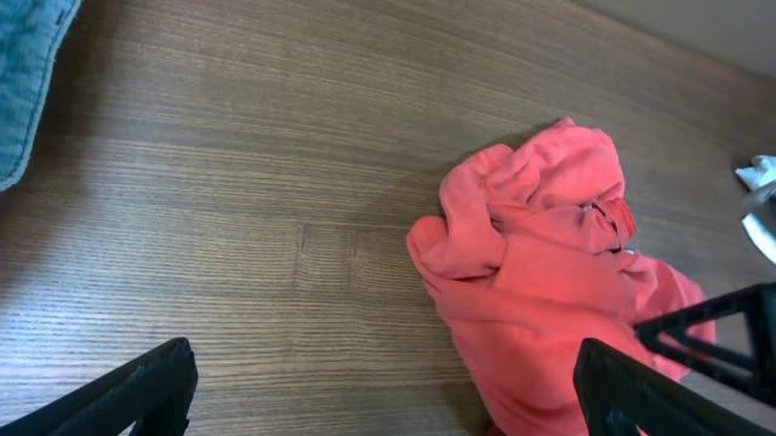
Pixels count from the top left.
The red cloth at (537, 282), relative to the gripper: left side or right side? Answer: Right
How far ahead along the tool axis is the red cloth from the TCP? Answer in cm. Answer: 12.9 centimeters
